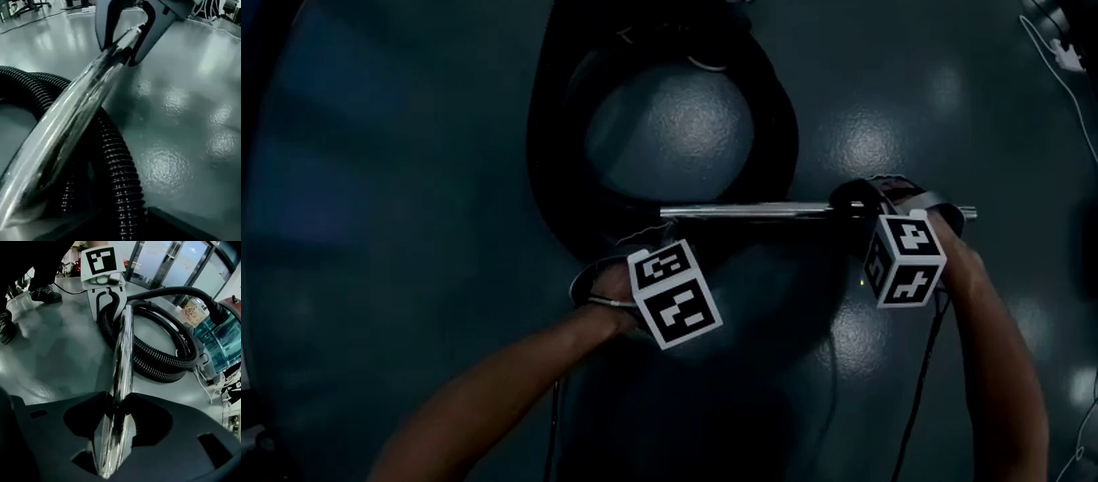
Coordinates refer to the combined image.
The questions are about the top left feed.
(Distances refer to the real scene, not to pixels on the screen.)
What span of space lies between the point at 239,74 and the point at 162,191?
46.0 cm

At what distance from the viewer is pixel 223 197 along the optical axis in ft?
0.387

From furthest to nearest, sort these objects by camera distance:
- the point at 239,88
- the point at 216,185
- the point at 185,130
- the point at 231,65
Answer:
the point at 231,65 → the point at 239,88 → the point at 185,130 → the point at 216,185

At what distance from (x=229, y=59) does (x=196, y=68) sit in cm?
27.4

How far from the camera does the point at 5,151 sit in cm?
14.8

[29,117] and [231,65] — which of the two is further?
[231,65]

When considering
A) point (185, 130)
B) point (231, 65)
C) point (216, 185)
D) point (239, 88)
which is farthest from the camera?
point (231, 65)

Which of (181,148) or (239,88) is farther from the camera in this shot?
(239,88)

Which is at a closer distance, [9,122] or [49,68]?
[9,122]

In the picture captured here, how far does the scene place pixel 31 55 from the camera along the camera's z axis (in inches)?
13.91

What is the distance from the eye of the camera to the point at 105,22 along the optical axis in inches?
6.73

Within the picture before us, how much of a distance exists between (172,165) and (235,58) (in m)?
0.602

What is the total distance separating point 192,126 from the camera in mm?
186

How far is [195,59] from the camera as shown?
1.157 ft

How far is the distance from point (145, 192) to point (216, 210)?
0.291ft

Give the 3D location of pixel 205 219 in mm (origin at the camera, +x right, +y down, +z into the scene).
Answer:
(93, 103, 103)

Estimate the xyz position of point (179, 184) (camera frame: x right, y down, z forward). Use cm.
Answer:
(6.7, 7.0, 13.0)

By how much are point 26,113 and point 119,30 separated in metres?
0.491

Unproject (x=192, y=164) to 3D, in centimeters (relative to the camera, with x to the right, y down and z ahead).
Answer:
(9.0, 5.2, 14.6)

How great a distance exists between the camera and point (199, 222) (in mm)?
102

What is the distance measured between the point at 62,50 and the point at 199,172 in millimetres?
433

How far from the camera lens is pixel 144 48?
7.36 inches

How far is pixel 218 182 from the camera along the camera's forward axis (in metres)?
0.130
